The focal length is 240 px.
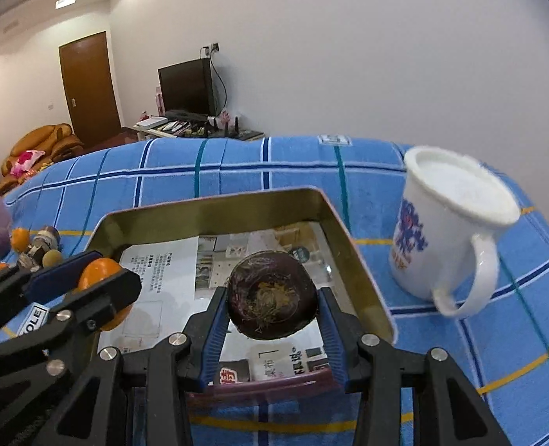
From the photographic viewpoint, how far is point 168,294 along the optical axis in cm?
17.3

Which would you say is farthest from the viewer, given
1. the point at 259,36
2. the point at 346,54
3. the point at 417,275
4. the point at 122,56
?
the point at 122,56

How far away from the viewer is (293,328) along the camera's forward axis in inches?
4.10

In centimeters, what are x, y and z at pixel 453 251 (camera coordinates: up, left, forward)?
(-1.7, -11.5, 12.2)

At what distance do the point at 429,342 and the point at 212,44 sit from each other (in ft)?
6.286

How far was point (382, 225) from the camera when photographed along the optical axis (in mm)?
224

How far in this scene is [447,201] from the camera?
10.9 centimetres

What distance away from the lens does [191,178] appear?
0.818 feet

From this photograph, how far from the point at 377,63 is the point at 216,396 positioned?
1177 millimetres

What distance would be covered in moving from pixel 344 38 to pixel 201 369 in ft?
4.087

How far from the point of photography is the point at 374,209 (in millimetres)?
228

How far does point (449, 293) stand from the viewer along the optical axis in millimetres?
145

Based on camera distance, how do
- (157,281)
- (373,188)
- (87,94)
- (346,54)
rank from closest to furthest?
(157,281)
(373,188)
(346,54)
(87,94)

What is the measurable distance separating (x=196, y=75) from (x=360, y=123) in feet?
3.898

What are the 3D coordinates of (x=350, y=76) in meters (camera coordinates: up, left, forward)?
(0.693, -0.359, 0.940)

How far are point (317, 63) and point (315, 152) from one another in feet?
3.506

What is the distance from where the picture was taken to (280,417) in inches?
4.11

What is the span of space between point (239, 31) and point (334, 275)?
1.631 m

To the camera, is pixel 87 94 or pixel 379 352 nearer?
pixel 379 352

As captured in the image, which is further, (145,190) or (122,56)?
(122,56)

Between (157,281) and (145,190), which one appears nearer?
(157,281)

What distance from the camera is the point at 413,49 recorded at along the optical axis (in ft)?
2.201

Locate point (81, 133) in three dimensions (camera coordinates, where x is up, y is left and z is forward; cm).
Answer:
(159.3, 330.9, 293.9)
